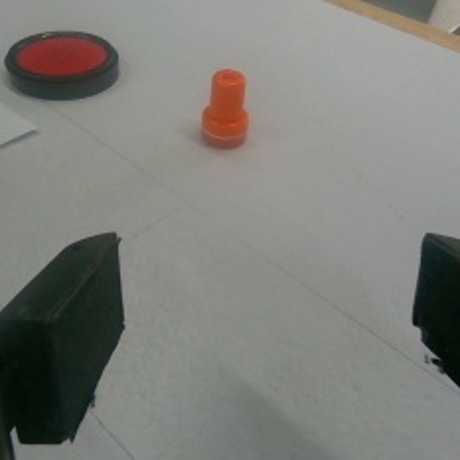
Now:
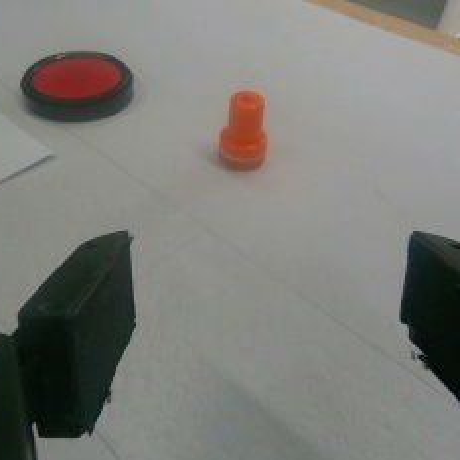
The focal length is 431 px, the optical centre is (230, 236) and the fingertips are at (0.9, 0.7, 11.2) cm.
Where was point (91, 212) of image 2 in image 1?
[74, 185]
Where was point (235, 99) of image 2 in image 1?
[218, 78]
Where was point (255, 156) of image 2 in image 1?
[237, 135]
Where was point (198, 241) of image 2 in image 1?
[179, 215]
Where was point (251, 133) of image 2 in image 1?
[233, 111]
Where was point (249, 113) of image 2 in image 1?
[231, 91]
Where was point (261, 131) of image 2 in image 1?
[243, 109]
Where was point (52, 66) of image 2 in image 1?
[37, 44]
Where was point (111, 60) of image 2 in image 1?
[97, 40]
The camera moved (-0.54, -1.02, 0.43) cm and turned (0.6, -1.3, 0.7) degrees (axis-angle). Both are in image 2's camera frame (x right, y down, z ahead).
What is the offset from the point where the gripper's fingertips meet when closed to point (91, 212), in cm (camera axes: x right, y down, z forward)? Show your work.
In image 1: (74, 185)
Lens distortion: small
Without the rotation = (74, 185) rotated by (-0.6, 1.3, -0.7) degrees = (85, 192)
Parallax in y = 192 - 212 = -20 px
Pixels from centre = 192 - 236 = -44 px
Depth = (focal length × move down - pixels from centre × move ahead) / parallax = (431 × (-1.02) - (-44) × 0.43) / (-20) = (-439.62 - (-18.92)) / (-20) = -420.7 / (-20) = 21.0 cm
Right of the camera = (x - centre x) × depth / focal length = (91 - 230) × 21.0 / 431 = -6.8 cm
Down from the camera = (y - centre y) × depth / focal length = (212 - 236) × 21.0 / 431 = -1.2 cm
Offset = (right, down, depth) - fingertips = (-6.8, -1.2, 21.0) - (0.9, 0.7, 11.2) = (-7.7, -1.9, 9.8) cm
Would closing now pinch that exact spot? no
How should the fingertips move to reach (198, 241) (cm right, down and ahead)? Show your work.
In image 1: (179, 215)
Lens distortion: small
Without the rotation = (179, 215) rotated by (-0.6, 1.3, -0.7) degrees = (189, 220)
Parallax in y = 220 - 241 = -21 px
Pixels from centre = 220 - 236 = -16 px
Depth = (focal length × move down - pixels from centre × move ahead) / parallax = (431 × (-1.02) - (-16) × 0.43) / (-21) = (-439.62 - (-6.88)) / (-21) = -432.74 / (-21) = 20.6 cm
Right of the camera = (x - centre x) × depth / focal length = (198 - 230) × 20.6 / 431 = -1.5 cm
Down from the camera = (y - centre y) × depth / focal length = (241 - 236) × 20.6 / 431 = 0.2 cm
Offset = (right, down, depth) - fingertips = (-1.5, 0.2, 20.6) - (0.9, 0.7, 11.2) = (-2.4, -0.5, 9.4) cm
Would closing now pinch that exact spot? no
